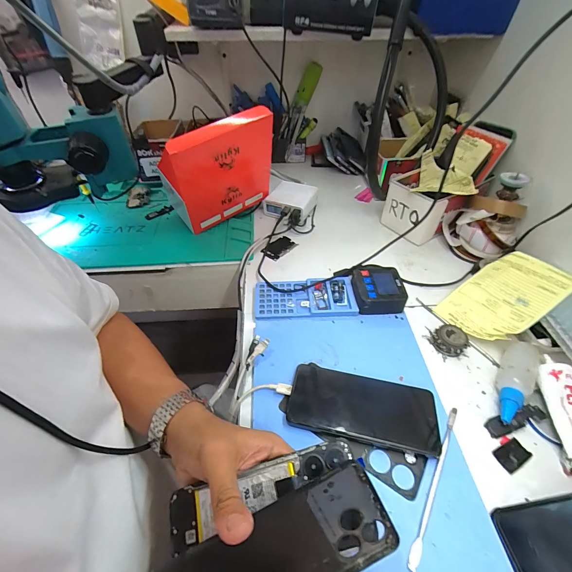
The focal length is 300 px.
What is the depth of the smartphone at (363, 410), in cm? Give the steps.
Edge pixels: (286, 400), (440, 436)
Actual size parallel to the image plane ~ 17.9 cm
Size in the image = sqrt((440 - 286)**2 + (436 - 400)**2) = 158 px
Depth = focal length * actual size / size in the image = 300 * 17.9 / 158 = 34.0 cm
